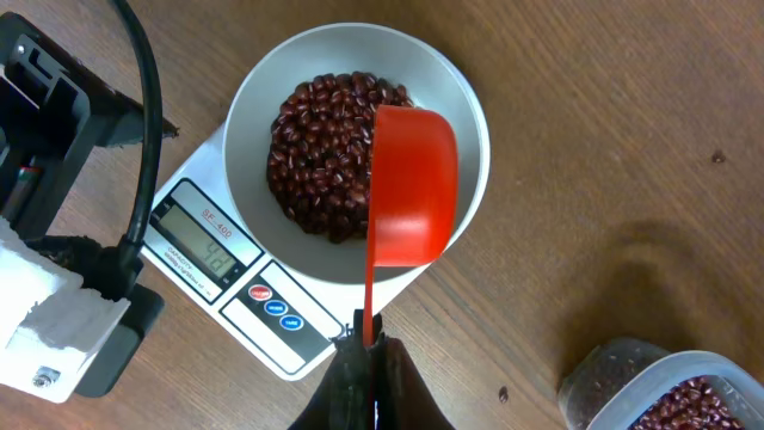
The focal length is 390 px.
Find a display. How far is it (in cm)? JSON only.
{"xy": [197, 244], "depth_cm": 24.9}
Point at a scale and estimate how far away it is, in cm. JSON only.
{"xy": [279, 309], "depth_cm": 25.7}
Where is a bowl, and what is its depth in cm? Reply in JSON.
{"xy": [338, 48], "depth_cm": 18.5}
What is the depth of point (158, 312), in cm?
15.7
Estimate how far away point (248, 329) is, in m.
0.26
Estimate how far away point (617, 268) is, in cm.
28.4
